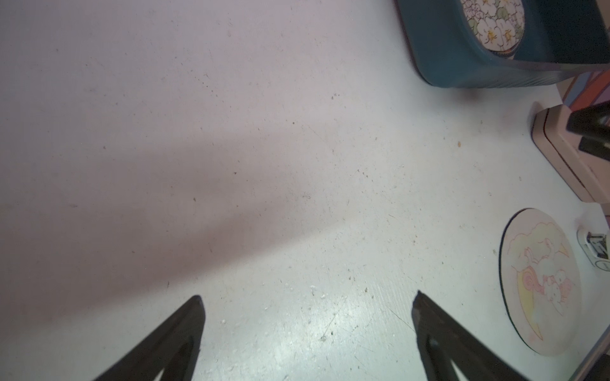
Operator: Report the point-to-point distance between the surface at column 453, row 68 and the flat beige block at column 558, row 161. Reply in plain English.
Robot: Taking depth into account, the surface at column 453, row 68 and the flat beige block at column 558, row 161 are 27.7 cm apart.
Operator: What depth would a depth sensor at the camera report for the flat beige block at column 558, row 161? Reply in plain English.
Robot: The depth of the flat beige block at column 558, row 161 is 34.1 cm.
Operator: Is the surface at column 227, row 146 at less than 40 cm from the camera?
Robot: yes
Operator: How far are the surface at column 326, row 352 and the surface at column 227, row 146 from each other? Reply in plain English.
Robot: The 3D distance between the surface at column 326, row 352 and the surface at column 227, row 146 comes to 18.4 cm.
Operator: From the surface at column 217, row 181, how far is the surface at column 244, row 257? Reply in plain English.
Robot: The straight-line distance between the surface at column 217, row 181 and the surface at column 244, row 257 is 6.1 cm.
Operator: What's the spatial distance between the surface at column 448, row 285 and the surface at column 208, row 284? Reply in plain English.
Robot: The distance from the surface at column 448, row 285 to the surface at column 208, row 284 is 24.7 cm.
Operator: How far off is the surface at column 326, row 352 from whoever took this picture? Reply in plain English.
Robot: From the lens, the surface at column 326, row 352 is about 18.1 cm away.
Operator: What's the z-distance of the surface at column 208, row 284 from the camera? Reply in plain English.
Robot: The surface at column 208, row 284 has a depth from the camera of 16.0 cm.
